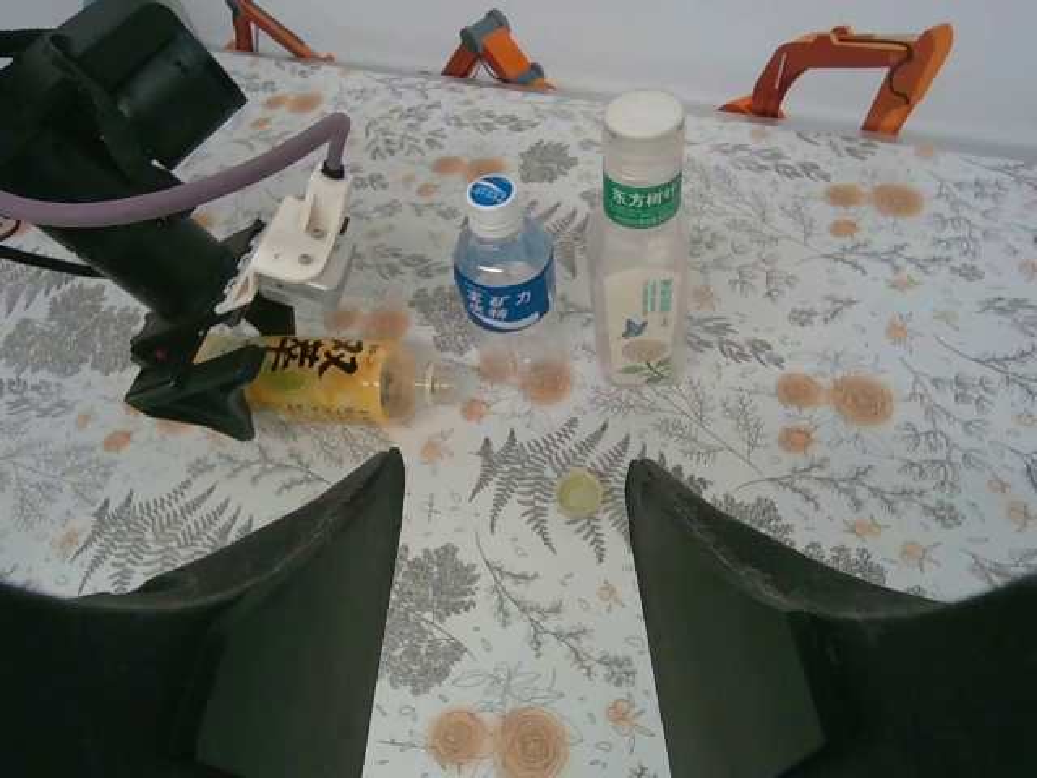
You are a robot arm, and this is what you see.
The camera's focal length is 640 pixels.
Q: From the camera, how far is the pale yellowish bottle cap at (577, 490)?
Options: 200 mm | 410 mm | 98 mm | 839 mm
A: 410 mm
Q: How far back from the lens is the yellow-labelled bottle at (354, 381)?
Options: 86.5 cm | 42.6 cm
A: 42.6 cm
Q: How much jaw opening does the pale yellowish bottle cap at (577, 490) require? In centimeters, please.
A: 2.9 cm
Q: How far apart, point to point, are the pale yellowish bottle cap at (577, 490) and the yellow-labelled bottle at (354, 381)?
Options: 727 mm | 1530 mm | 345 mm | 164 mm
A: 164 mm
